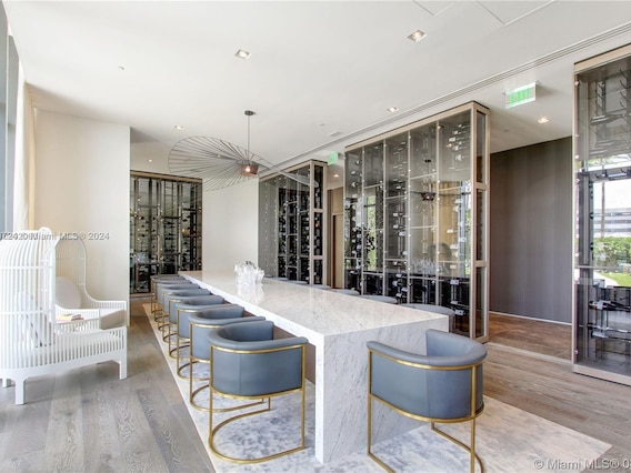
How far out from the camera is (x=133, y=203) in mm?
9942

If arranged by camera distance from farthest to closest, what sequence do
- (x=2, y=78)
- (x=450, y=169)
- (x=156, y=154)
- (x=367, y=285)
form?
1. (x=156, y=154)
2. (x=367, y=285)
3. (x=450, y=169)
4. (x=2, y=78)

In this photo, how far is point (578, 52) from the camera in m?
3.66

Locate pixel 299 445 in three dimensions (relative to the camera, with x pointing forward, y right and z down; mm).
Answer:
(2424, -111, 1471)

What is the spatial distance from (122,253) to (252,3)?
15.9ft

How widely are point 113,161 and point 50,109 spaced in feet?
3.70

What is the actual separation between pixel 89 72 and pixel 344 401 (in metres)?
4.79

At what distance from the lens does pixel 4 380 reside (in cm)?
349

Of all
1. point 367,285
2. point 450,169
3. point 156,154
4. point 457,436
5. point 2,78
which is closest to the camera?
point 457,436

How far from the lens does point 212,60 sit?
398 cm

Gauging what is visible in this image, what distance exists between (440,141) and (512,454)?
4483 mm

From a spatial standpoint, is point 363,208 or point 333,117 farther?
point 363,208

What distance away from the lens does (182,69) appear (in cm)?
421

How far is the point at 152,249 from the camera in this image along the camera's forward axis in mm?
10183

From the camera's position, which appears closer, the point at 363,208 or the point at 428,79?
the point at 428,79

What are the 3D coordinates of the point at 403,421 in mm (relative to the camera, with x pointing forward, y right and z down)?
(2604, 672, 1404)

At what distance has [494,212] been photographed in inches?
296

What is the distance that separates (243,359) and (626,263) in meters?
4.07

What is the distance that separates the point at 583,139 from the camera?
157 inches

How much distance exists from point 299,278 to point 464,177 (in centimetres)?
523

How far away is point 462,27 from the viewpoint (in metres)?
3.28

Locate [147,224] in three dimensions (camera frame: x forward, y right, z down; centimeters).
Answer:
(1012, -488, -34)

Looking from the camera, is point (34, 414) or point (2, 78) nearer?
point (34, 414)
